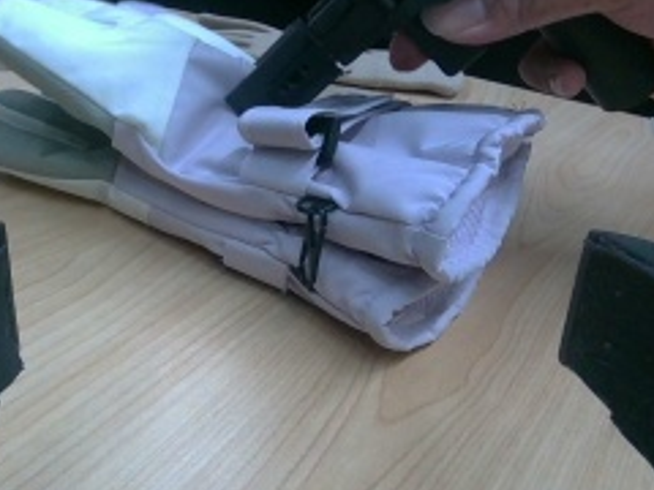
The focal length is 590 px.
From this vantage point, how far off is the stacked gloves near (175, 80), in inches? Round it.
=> Approximately 9 inches.
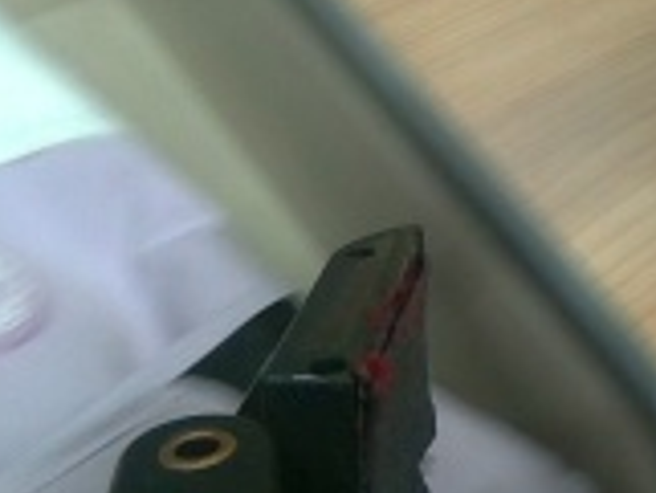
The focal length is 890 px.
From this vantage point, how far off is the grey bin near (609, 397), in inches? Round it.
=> Approximately 5 inches.
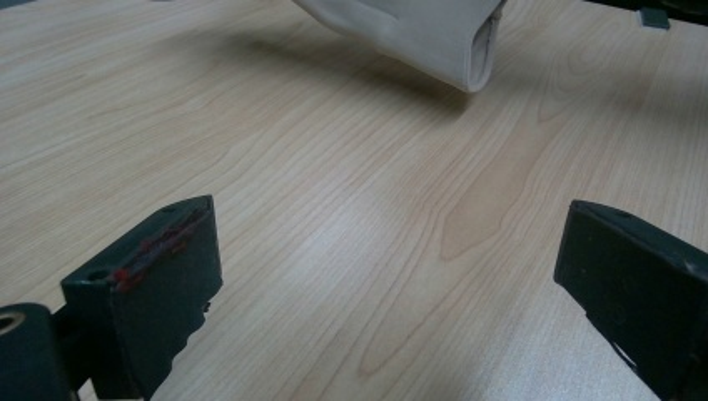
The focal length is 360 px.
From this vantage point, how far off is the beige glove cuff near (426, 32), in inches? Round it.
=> Approximately 8 inches.
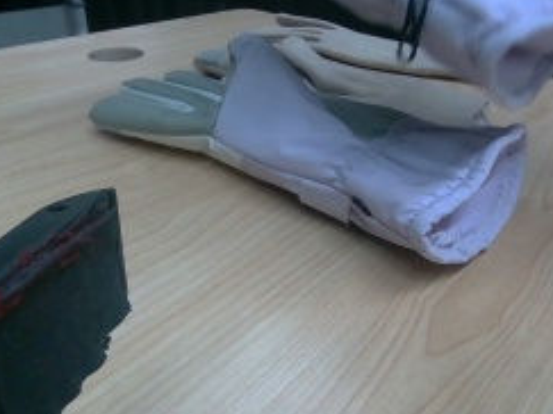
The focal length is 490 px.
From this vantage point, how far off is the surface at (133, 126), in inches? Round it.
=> Approximately 11 inches.
